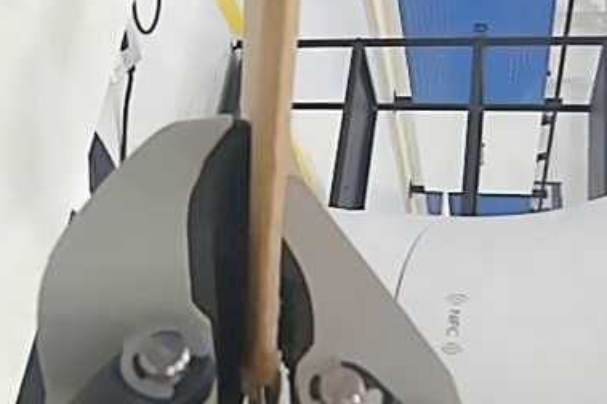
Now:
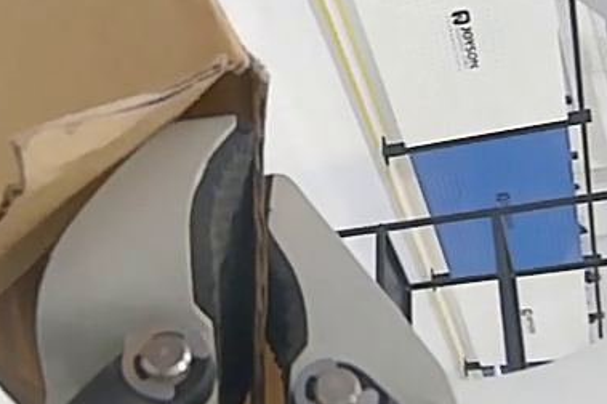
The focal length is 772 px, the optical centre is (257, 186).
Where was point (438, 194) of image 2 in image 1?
[415, 16]
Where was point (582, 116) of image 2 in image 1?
out of view
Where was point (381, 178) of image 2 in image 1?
out of view
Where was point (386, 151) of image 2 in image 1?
out of view
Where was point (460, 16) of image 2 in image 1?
out of view
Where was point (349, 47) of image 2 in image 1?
out of view
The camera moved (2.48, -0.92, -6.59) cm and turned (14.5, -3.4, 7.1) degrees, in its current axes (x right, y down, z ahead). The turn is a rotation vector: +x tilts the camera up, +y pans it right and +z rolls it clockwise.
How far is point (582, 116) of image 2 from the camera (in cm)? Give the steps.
In image 1: out of view, so can't triangulate
Depth by eye ≈ 370.9 cm
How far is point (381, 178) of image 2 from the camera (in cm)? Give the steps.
In image 1: out of view, so can't triangulate
Depth by eye ≈ 410.9 cm
